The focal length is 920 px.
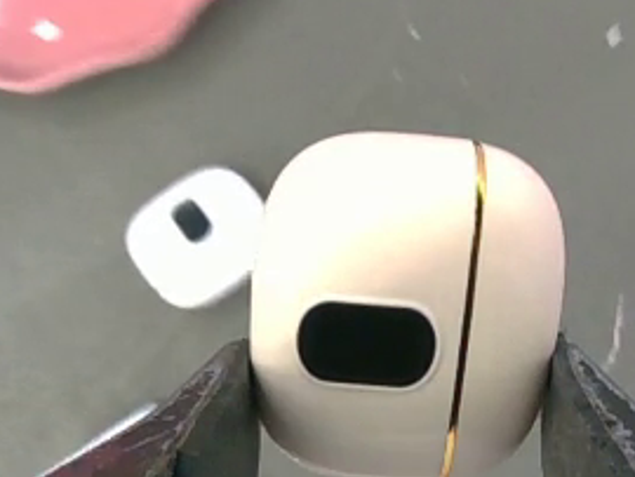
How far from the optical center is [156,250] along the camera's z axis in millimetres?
363

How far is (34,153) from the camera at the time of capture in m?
0.387

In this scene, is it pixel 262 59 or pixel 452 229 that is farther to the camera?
pixel 262 59

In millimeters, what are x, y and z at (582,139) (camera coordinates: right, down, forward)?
(116, -43, 392)

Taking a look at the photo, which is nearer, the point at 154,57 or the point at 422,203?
the point at 422,203

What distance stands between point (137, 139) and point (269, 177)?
2.18 inches

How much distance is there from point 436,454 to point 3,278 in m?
0.284

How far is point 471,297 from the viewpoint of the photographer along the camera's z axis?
125 millimetres

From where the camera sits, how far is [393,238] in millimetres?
123

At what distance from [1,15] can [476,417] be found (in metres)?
0.315

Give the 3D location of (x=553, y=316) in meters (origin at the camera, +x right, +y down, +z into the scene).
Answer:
(0.034, 0.011, 0.128)

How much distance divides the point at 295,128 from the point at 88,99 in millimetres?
85

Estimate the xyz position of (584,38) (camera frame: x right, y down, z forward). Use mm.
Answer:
(119, -89, 399)

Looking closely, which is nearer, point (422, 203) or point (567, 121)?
point (422, 203)

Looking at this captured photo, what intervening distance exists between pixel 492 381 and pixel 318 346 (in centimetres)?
2.5

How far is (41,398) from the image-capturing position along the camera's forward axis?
14.75 inches

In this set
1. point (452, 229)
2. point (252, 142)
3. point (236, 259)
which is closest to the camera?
point (452, 229)

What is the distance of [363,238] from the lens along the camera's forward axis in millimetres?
123

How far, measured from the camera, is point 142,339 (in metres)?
0.378

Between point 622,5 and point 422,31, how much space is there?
9.2cm

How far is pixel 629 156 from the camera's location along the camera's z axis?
1.287 ft

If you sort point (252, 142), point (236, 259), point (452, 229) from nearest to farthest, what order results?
point (452, 229), point (236, 259), point (252, 142)

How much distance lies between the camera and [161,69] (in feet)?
1.287
